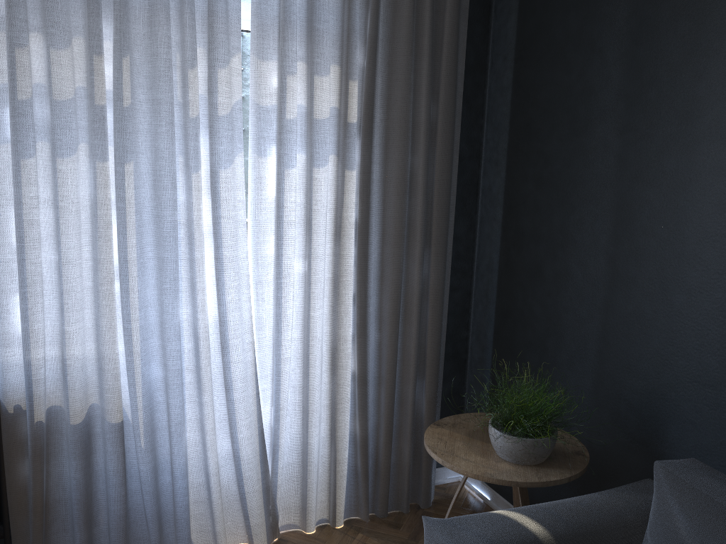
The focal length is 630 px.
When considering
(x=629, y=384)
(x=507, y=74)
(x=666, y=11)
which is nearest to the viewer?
(x=666, y=11)

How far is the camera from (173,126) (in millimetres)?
2236

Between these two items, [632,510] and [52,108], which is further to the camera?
[52,108]

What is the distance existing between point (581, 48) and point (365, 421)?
176cm

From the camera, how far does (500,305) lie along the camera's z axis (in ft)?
9.67

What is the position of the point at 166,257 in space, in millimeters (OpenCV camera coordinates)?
(-718, -90, 2301)

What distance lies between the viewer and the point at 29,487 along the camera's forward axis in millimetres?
2306

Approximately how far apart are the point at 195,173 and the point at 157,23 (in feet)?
1.70

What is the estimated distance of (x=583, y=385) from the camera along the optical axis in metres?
2.47

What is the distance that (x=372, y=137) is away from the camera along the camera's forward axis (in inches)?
101

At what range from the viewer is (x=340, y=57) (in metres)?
2.49

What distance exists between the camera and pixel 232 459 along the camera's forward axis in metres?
2.57

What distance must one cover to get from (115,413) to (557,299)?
178 cm

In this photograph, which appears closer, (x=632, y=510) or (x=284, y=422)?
(x=632, y=510)

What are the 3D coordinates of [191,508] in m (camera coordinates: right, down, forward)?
(-0.69, 0.91, 2.52)

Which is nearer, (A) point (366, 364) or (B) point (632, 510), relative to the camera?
(B) point (632, 510)

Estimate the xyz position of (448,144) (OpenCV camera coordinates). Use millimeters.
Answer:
(368, -594, 2706)

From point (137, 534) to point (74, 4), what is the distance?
1965 mm

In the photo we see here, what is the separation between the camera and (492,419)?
7.42 ft

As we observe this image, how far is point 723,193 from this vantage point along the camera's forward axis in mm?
1897

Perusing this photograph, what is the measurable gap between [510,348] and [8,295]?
205 cm

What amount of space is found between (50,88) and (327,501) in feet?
6.52

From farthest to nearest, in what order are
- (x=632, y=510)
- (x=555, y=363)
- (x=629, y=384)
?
(x=555, y=363)
(x=629, y=384)
(x=632, y=510)
